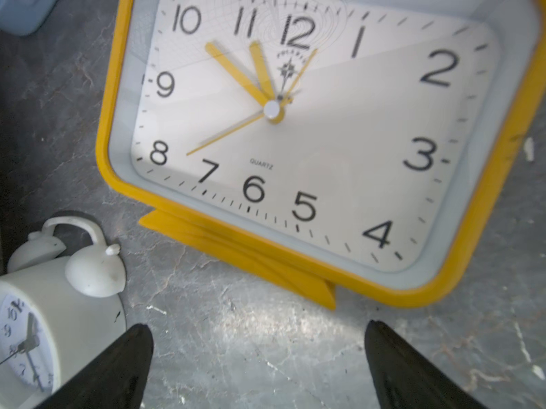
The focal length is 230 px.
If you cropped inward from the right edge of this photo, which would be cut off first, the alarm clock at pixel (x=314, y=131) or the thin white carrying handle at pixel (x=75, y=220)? the alarm clock
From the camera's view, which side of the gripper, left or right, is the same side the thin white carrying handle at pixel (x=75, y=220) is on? left
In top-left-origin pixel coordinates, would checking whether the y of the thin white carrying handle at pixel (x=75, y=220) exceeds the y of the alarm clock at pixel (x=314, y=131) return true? yes
